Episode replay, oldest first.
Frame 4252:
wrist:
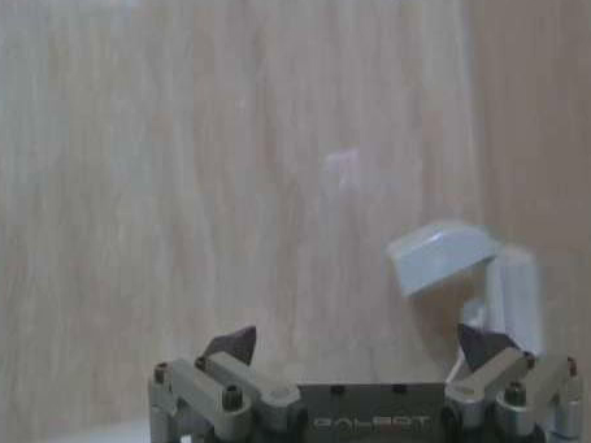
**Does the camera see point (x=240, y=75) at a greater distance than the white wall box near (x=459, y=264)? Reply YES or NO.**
YES

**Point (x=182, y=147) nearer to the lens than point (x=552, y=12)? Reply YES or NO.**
NO

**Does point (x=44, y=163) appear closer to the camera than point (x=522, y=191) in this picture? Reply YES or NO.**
NO

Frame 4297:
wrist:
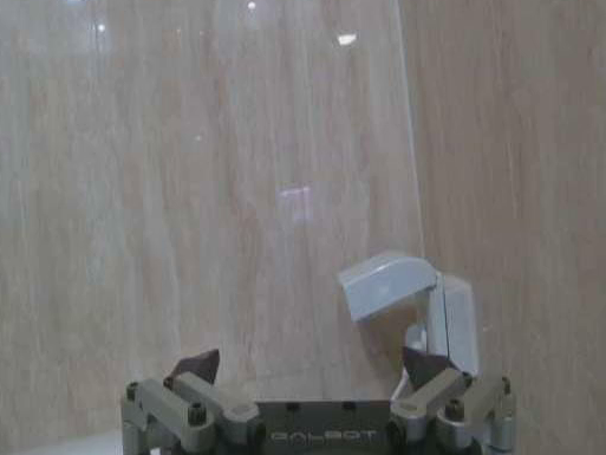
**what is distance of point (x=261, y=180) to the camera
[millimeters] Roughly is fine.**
585 millimetres

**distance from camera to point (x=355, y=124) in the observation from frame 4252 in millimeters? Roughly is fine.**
581 millimetres

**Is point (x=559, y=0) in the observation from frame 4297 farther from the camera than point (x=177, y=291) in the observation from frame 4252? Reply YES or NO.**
NO

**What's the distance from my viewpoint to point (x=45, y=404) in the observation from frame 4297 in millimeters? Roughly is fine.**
556 millimetres

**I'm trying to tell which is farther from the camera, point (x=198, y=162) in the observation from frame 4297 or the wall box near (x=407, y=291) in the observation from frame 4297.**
point (x=198, y=162) in the observation from frame 4297

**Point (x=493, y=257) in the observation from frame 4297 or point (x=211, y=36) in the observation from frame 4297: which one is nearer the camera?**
point (x=493, y=257) in the observation from frame 4297

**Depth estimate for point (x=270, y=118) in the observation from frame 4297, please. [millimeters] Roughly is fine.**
593 millimetres

